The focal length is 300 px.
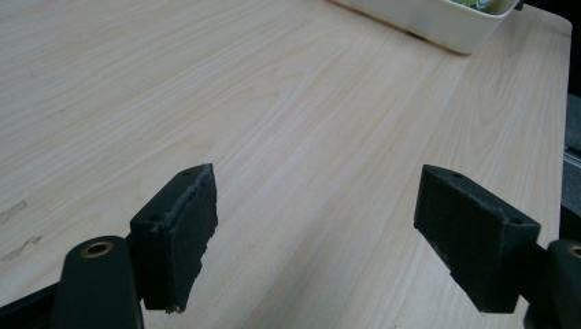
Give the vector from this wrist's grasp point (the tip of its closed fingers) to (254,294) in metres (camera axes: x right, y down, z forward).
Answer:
(-0.030, 0.064, 0.049)

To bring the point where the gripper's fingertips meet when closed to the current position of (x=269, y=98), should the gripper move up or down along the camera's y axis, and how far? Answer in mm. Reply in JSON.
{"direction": "up", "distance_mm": 65}

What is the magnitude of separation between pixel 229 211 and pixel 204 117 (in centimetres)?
8.7

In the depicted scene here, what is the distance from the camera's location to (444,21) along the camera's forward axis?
32.4 centimetres

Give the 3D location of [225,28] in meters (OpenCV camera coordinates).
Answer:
(-0.070, -0.147, 0.318)

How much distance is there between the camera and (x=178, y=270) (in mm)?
72

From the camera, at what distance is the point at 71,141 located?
8.18 inches

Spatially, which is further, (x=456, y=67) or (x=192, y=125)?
(x=456, y=67)

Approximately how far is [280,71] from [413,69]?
0.473ft

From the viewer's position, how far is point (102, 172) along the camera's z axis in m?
0.196

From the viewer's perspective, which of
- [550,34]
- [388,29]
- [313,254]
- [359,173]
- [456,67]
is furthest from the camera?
[550,34]

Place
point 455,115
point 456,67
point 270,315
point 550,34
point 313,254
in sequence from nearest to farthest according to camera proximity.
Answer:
point 270,315 < point 313,254 < point 455,115 < point 456,67 < point 550,34

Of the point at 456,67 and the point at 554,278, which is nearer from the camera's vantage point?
the point at 554,278

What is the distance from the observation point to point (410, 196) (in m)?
0.215

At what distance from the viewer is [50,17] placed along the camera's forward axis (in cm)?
29.3

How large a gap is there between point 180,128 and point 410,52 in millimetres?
263

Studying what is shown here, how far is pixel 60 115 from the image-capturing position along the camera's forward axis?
220 millimetres

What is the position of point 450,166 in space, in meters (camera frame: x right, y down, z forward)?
(0.128, 0.001, 0.237)

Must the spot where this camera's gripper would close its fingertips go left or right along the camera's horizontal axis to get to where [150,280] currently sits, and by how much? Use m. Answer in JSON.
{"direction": "left", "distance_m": 0.043}

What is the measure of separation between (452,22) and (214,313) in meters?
0.358

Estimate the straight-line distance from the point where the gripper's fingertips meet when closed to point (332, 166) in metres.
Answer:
0.111

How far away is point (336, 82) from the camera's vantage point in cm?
28.4

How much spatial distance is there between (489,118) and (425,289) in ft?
0.629

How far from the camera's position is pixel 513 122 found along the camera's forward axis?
281mm

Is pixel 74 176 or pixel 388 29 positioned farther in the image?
pixel 388 29

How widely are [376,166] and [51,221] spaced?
8.48 inches

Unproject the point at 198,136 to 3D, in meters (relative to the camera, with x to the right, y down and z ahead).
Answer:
(-0.070, -0.021, 0.224)
